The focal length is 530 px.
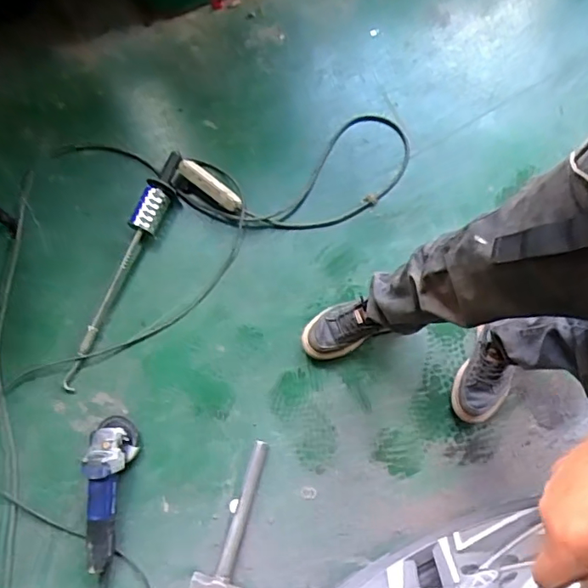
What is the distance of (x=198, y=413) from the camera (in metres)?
1.15

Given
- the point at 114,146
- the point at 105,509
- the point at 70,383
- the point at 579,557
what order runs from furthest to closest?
the point at 114,146 → the point at 70,383 → the point at 105,509 → the point at 579,557

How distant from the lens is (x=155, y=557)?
42.63 inches

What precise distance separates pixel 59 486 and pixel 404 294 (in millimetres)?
821

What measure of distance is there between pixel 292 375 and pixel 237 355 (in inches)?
5.25

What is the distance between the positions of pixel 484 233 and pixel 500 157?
82.5 centimetres

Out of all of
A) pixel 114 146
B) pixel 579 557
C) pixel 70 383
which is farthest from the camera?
pixel 114 146

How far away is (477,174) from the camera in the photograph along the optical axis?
4.355 feet

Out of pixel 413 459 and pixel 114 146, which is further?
pixel 114 146

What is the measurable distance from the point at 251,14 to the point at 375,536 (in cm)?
130.4

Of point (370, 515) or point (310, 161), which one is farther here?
point (310, 161)

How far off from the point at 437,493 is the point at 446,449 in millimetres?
94

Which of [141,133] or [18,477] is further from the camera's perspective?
[141,133]

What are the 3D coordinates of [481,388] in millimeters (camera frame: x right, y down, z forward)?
(399, 202, 1124)

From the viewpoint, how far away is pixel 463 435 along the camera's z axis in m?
1.15

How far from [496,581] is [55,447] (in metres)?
0.89

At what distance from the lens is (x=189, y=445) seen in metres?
1.14

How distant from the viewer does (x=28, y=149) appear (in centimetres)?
123.8

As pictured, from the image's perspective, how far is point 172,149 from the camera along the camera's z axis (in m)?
1.28

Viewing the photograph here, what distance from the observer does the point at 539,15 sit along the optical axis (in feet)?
4.74

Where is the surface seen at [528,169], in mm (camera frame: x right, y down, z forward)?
(585, -311, 1322)

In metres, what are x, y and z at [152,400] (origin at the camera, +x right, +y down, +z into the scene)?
(-0.311, 0.234, 1.160)

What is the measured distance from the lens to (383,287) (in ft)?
3.44
